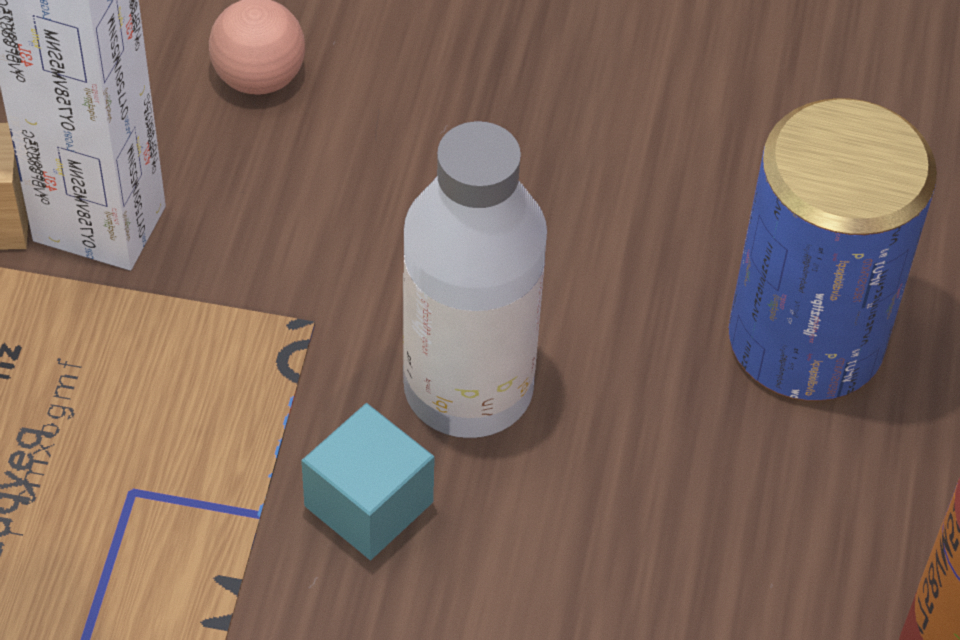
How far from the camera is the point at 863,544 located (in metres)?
0.93

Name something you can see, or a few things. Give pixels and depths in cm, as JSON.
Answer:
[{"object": "cube", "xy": [368, 481], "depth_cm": 89.8}, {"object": "ball", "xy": [256, 46], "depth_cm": 102.3}]

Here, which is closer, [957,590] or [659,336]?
[957,590]

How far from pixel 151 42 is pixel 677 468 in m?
0.32

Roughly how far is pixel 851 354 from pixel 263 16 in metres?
0.30

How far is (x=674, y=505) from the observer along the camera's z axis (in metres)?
0.94

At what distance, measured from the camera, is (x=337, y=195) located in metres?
1.02

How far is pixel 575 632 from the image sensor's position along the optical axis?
904mm

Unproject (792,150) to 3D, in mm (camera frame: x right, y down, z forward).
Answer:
(119, -64, 888)

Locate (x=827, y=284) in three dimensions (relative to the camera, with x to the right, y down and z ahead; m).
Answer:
(0.133, -0.014, 0.898)

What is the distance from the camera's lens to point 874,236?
2.865 ft

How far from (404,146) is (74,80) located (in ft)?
0.61

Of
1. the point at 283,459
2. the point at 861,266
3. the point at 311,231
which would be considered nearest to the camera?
the point at 861,266

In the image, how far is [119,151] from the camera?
0.94 meters

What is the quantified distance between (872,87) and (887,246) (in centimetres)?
20.4

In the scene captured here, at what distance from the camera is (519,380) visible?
0.93m

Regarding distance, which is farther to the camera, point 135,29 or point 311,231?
point 311,231

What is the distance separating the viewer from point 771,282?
0.92 meters
